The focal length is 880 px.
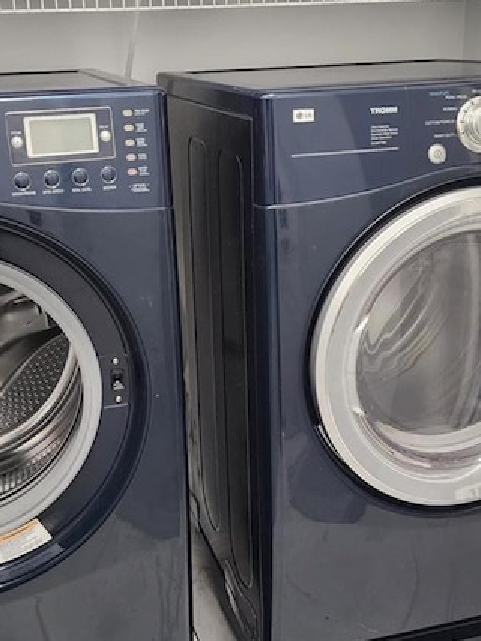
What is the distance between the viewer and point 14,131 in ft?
3.82

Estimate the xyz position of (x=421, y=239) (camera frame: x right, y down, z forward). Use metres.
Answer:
(0.28, -0.13, 1.38)

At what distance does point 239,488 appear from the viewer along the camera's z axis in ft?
5.47

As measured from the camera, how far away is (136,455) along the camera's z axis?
4.44 ft

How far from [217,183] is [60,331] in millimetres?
379

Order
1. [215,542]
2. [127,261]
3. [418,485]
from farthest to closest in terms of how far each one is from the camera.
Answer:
[215,542] → [418,485] → [127,261]

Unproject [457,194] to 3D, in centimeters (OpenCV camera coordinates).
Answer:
(34, -20, 137)

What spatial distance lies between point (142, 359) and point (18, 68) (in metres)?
1.02

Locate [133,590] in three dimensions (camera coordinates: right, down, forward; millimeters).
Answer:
(-175, 437, 1432)

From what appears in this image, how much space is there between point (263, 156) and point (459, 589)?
34.8 inches

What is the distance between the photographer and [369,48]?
2260 millimetres

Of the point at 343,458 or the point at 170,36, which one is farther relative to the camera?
the point at 170,36

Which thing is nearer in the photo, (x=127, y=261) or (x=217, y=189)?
(x=127, y=261)

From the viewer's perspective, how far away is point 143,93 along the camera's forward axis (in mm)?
1214

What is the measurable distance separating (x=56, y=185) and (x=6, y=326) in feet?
1.25

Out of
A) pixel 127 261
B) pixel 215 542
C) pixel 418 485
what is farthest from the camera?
pixel 215 542

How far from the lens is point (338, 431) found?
1423 mm

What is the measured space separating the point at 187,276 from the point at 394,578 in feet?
2.46

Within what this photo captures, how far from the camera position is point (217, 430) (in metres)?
1.81

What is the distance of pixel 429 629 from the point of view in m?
1.66

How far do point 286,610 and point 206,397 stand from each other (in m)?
0.50

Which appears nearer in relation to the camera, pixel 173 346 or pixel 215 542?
pixel 173 346

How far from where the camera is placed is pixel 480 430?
162 centimetres
